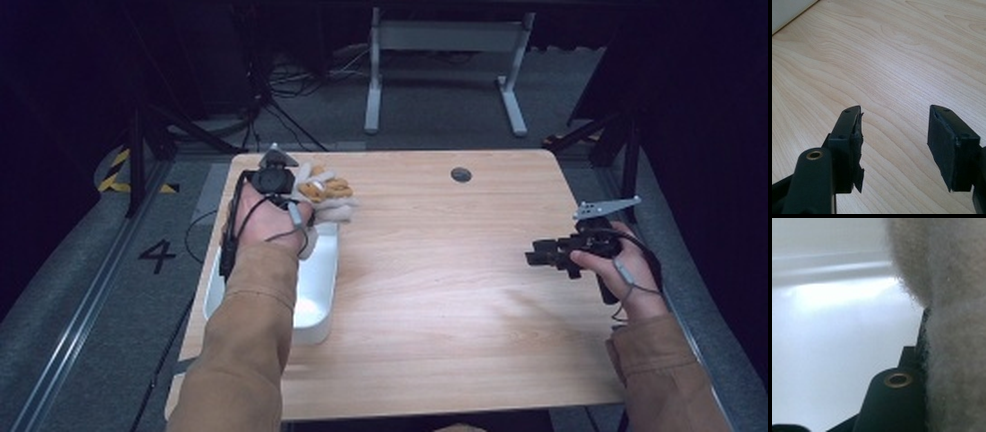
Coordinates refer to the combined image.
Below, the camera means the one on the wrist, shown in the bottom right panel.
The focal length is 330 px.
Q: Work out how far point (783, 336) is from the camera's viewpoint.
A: approximately 29.2cm
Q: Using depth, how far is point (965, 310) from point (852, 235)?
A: approximately 23.3cm
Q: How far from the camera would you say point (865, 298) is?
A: approximately 29.4cm
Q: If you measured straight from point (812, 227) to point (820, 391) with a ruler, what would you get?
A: approximately 12.8cm
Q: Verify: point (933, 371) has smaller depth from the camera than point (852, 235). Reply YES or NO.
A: YES
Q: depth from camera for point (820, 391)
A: approximately 28.0cm
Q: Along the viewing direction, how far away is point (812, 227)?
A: approximately 28.0cm
